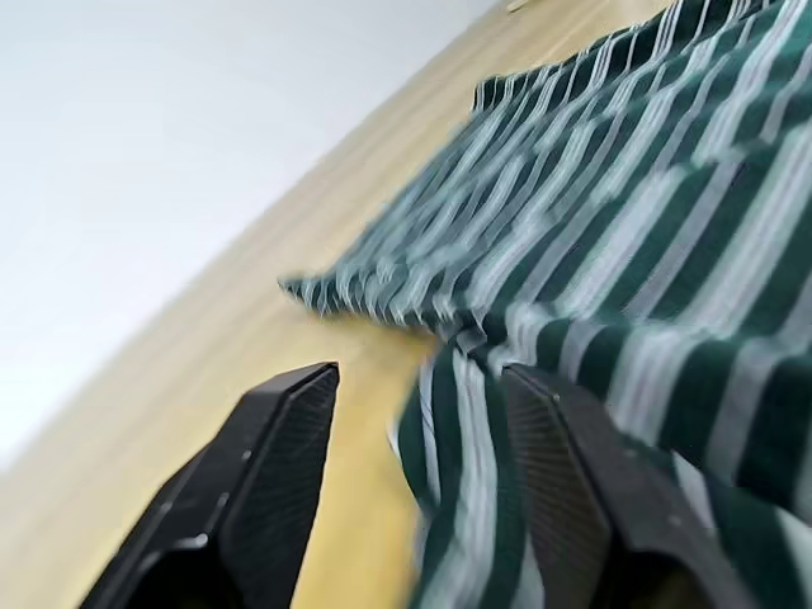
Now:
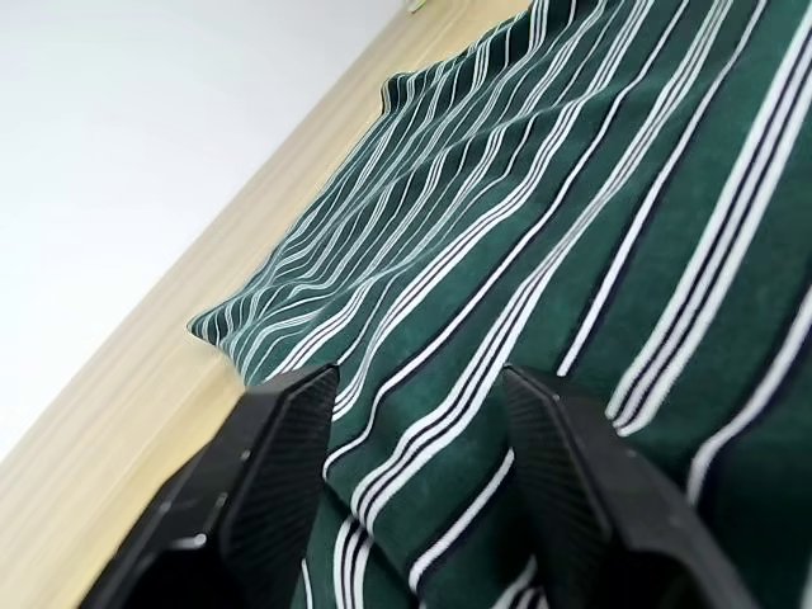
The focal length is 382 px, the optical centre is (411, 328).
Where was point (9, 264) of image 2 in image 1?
[61, 241]
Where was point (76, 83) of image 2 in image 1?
[155, 55]
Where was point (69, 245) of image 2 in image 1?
[127, 228]
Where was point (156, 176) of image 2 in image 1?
[225, 164]
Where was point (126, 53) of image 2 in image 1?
[210, 30]
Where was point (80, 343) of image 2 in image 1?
[126, 333]
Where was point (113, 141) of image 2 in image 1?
[186, 122]
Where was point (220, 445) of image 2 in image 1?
on the gripper
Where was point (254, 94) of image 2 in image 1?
[334, 87]
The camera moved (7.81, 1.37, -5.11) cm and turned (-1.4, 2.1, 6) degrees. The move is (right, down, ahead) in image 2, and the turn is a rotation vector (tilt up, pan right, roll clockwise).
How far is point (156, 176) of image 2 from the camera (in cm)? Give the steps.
In image 1: (225, 164)
Lens distortion: small
Without the rotation = (225, 164) rotated by (1.4, -2.1, -6) degrees = (188, 171)
Disparity in x = 188 − 156 = 32 px
Pixels from centre = 188 − 411 = -223 px
Depth = (focal length × move right − pixels from centre × move ahead) ÷ disparity = (382 × 7.81 − (-223) × (-5.11)) ÷ 32 = (2983.42 − 1139.53) ÷ 32 = 1843.89 ÷ 32 = 57.6 cm
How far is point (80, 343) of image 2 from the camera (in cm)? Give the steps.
In image 1: (126, 333)
Lens distortion: small
Without the rotation = (126, 333) rotated by (1.4, -2.1, -6) degrees = (106, 355)
Disparity in x = 106 − 80 = 26 px
Pixels from centre = 106 − 411 = -305 px
Depth = (focal length × move right − pixels from centre × move ahead) ÷ disparity = (382 × 7.81 − (-305) × (-5.11)) ÷ 26 = (2983.42 − 1558.55) ÷ 26 = 1424.87 ÷ 26 = 54.8 cm
